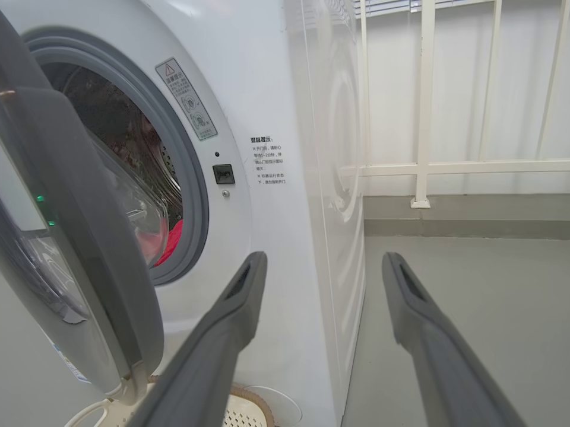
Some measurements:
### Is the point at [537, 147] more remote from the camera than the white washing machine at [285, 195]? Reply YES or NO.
YES

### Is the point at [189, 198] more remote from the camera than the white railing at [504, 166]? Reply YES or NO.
NO

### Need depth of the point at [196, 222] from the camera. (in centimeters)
Approximately 37.2 centimeters

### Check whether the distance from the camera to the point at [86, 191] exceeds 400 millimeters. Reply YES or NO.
NO

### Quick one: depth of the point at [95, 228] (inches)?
Approximately 7.1 inches

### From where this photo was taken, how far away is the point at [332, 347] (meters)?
Approximately 0.402 meters

